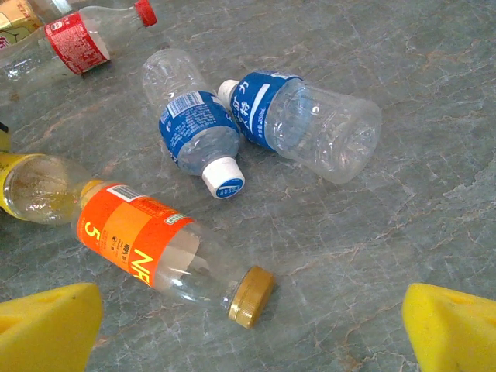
Operator: If this photo were converted to a disparity image with closer points shown lighter, which would be lighter, the orange label at [125, 225] or the red-and-white label at [67, 35]?
Options: the orange label | the red-and-white label
Robot: the orange label
Operator: The arm nudges the orange label at [125, 225] directly toward the gold cap at [256, 288]. In which image direction does the orange label at [125, 225] move, left or right?
Options: right | left
Robot: right
Operator: Comparing closeness to the camera, which of these claims is accurate: the red-and-white label at [67, 35] is nearer or the gold cap at [256, 288] is nearer?
Options: the gold cap is nearer | the red-and-white label is nearer
Robot: the gold cap is nearer
Operator: Would sliding the red-and-white label at [67, 35] a little leftward in the image bring it nearer to the gold cap at [256, 288]?
Options: yes | no
Robot: no
